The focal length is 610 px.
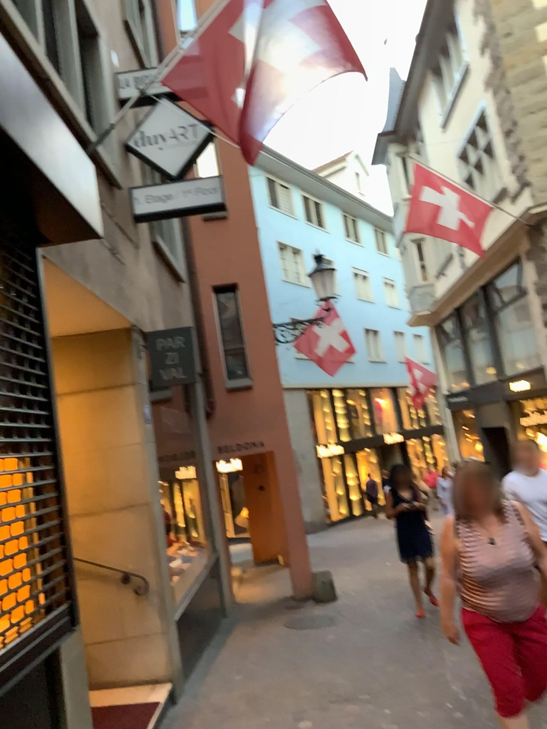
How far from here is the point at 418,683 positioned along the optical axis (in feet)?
14.3

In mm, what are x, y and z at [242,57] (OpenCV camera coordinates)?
(-212, -2121, 4320)

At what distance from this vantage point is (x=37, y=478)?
2807 mm

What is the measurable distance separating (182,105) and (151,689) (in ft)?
13.7

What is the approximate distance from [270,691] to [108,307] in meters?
3.15

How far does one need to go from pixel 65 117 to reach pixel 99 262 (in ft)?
4.75

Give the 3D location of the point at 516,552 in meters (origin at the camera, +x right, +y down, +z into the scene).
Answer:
(1.18, 0.95, 2.97)

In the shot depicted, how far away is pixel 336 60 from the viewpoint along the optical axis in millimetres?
3873

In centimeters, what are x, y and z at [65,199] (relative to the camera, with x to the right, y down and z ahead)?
(-94, -72, 278)

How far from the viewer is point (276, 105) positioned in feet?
12.3

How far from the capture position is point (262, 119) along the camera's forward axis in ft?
12.5

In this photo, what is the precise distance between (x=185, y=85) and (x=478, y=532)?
3.57 meters

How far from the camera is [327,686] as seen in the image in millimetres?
4582

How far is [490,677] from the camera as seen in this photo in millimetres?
3014

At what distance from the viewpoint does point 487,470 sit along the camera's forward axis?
3.15 metres

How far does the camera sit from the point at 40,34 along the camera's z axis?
12.1 ft
